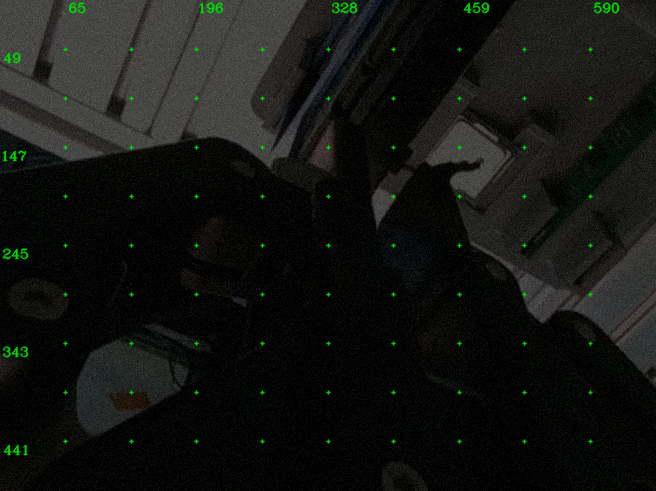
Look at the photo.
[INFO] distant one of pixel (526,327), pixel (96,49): Pixel (96,49).
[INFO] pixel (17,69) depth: 32.4 cm.
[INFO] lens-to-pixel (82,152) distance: 34.6 cm.
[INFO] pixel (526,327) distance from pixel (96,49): 27.4 cm.
